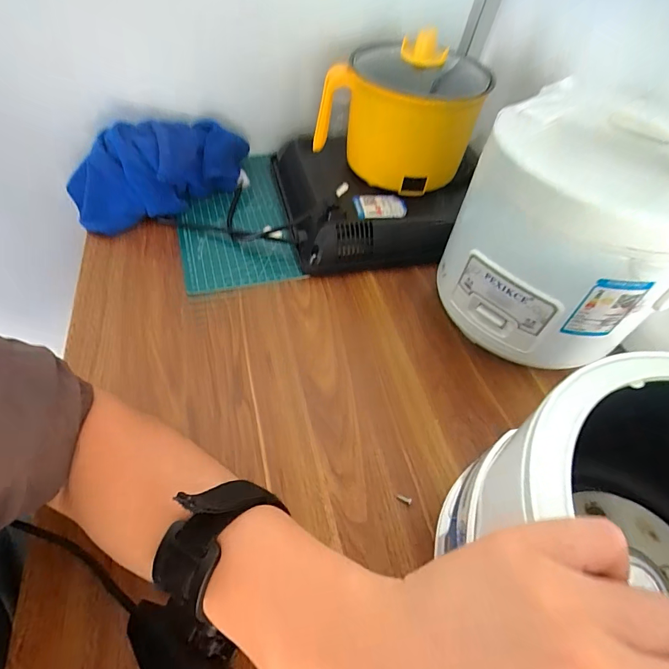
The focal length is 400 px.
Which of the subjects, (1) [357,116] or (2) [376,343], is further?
(1) [357,116]

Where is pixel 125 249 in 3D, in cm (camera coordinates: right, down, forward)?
(-26.3, -10.7, 50.3)

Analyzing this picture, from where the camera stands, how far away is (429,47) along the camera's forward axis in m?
0.454

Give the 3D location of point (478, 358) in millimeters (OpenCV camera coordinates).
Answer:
(156, 26, 433)

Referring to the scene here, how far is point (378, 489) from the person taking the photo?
337 millimetres

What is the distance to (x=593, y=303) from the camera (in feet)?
1.092

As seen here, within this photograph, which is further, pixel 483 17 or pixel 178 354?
pixel 483 17

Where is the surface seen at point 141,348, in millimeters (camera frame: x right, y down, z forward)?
(-202, 15, 417)

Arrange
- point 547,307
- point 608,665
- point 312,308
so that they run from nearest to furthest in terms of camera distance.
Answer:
point 608,665
point 547,307
point 312,308

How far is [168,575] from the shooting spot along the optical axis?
187 mm

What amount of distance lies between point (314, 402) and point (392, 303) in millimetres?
165

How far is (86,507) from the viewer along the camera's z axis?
0.253 meters

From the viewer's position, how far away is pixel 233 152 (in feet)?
1.914

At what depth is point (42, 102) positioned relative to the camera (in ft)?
2.258

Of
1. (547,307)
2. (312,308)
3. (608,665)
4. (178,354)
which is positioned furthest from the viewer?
(312,308)

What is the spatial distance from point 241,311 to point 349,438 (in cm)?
19.2

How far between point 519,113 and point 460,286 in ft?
0.536

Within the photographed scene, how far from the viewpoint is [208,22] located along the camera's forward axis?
47.3 centimetres

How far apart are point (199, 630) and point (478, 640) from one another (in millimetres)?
139

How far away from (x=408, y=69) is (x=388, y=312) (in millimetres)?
323

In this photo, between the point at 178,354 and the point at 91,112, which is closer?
the point at 178,354

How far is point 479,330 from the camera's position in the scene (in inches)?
16.25

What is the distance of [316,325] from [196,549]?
0.945ft
